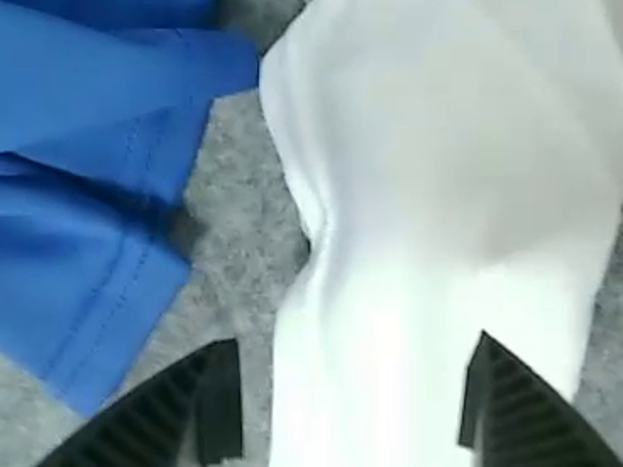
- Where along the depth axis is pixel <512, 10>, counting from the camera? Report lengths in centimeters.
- It's about 15.4 cm away.
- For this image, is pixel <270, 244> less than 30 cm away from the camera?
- yes
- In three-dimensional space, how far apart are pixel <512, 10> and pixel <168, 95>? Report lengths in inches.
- Roughly 2.9 in.
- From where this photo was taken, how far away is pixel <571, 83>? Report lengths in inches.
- I'd estimate 6.1 in.
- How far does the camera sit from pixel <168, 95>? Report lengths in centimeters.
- 16.7 cm, roughly.
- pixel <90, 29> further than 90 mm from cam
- yes
